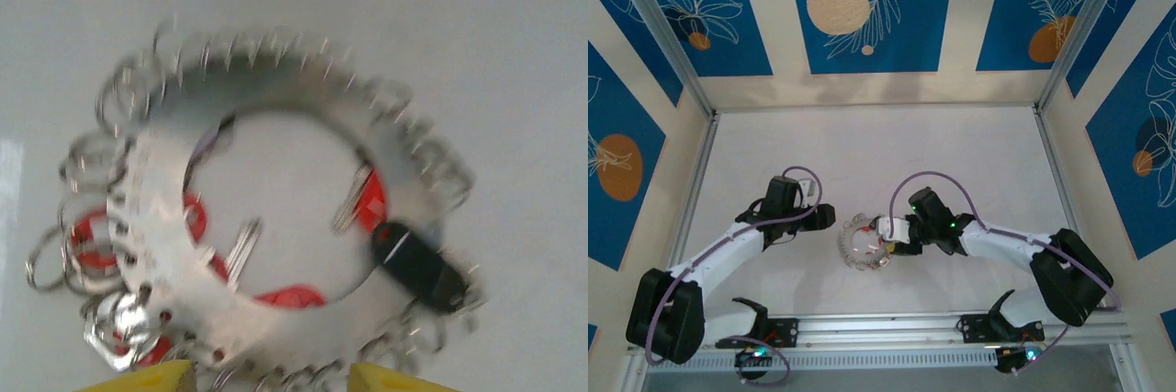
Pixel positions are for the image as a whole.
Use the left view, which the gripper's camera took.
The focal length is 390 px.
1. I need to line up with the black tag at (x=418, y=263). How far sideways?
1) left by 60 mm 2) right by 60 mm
2
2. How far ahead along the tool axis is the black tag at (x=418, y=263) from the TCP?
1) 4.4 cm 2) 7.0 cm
2
